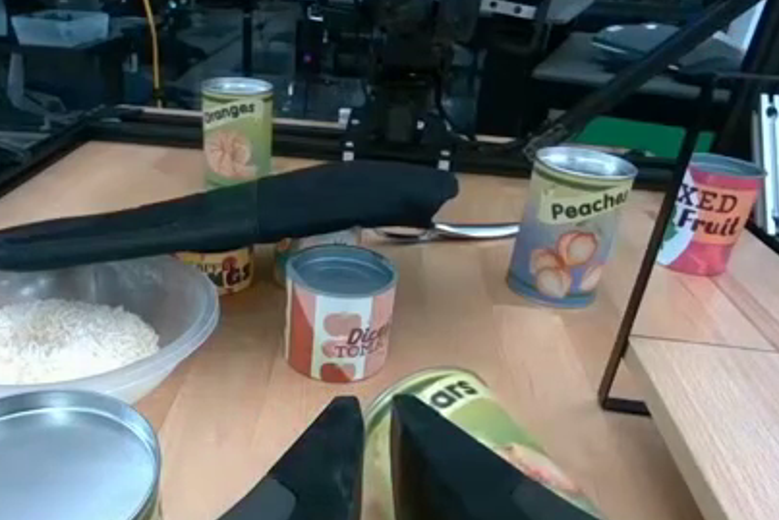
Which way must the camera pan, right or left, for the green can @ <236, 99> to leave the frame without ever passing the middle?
right

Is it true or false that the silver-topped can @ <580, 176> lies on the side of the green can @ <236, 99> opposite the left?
true

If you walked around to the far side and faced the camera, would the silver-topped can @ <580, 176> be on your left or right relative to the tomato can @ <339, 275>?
left

